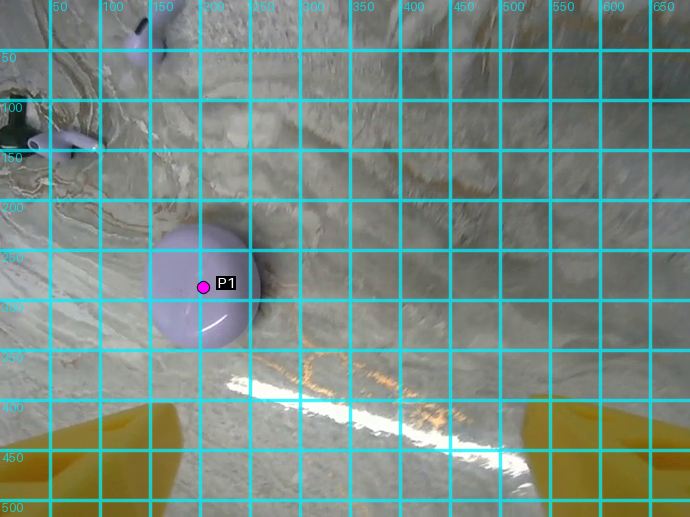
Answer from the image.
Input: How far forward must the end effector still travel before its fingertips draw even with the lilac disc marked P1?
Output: about 65mm
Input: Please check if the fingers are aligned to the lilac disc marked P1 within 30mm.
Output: no
